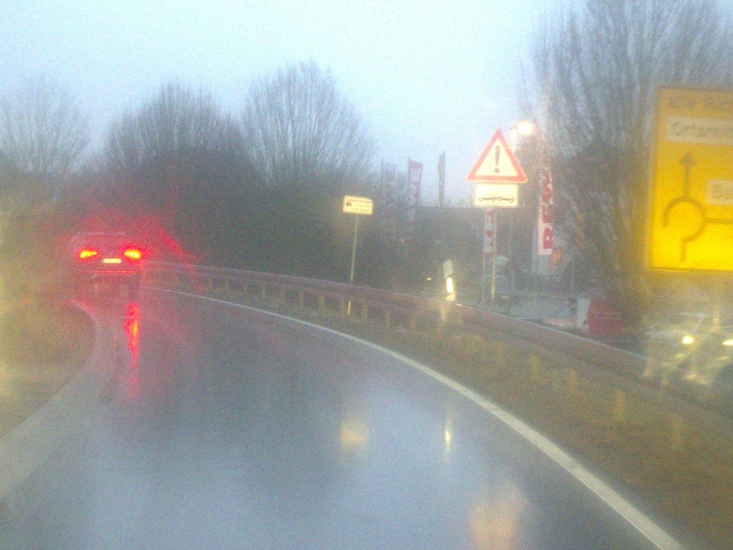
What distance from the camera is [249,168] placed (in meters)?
48.7

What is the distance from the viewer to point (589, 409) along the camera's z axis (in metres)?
15.2

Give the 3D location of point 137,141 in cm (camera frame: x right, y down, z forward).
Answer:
(-834, -484, 5919)

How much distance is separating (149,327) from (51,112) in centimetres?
2182

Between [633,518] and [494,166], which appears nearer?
[633,518]

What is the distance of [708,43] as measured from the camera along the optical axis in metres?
25.2

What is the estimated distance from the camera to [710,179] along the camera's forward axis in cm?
1503

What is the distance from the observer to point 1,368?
15.5 meters

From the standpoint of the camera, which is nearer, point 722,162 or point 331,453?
point 722,162

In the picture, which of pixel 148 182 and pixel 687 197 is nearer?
pixel 687 197

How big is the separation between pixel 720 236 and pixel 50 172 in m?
11.2

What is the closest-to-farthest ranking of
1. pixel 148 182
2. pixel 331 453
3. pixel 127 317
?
pixel 331 453 < pixel 127 317 < pixel 148 182

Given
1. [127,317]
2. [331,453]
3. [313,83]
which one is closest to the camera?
[331,453]

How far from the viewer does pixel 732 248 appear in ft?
49.5

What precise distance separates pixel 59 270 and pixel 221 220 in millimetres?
38098

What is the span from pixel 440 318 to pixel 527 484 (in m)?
2.58

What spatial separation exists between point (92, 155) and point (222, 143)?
36.6 m

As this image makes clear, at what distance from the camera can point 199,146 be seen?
2312 inches

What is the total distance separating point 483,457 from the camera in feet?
73.2

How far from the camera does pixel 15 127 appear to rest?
2290 centimetres

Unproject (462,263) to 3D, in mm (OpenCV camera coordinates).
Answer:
(1276, -153, 21618)

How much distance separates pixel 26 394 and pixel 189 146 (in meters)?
44.8

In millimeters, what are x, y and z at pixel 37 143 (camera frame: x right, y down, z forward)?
(-4676, -1850, 23087)
